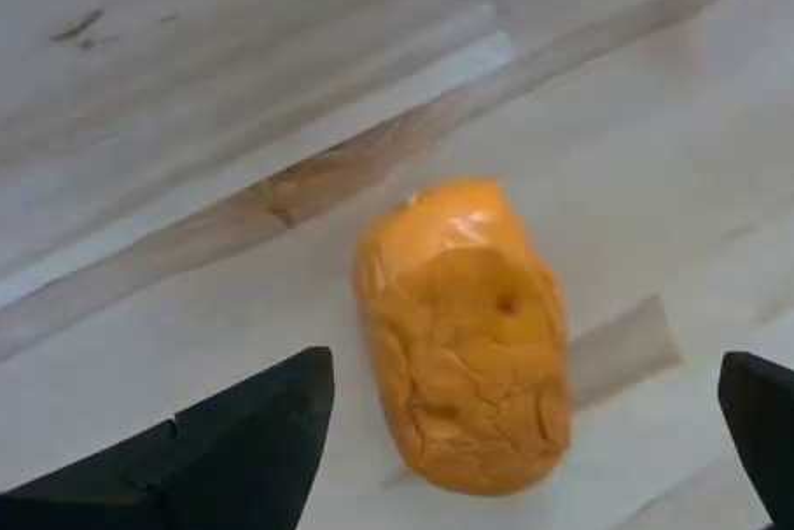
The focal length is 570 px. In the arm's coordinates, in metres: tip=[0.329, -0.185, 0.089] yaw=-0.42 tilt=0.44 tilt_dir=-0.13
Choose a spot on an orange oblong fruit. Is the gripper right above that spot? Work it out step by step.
Orange oblong fruit: pixel (464, 334)
Where the gripper would land: (467, 339)
Error right in the image ≈ 0.000 m
Error up in the image ≈ 0.001 m
Image right, in the arm's axes = (cos(yaw), sin(yaw)) = (cos(-0.42), sin(-0.42)) = (0.913, -0.408)
Image up, in the arm's axes = (-sin(yaw), cos(yaw)) = (0.408, 0.913)
Move = error right * image right + error up * image up = 0.000 * (0.913, -0.408) + 0.001 * (0.408, 0.913) = (0.000, 0.001) m
New position = tip + move = (0.329, -0.185) + (0.000, 0.001) = (0.329, -0.184) m
Length of the move = sqrt(0.000^2 + 0.001^2) = 0.001 m
Lined up (within 0.02 m)? 0.001 < 0.02, so yes
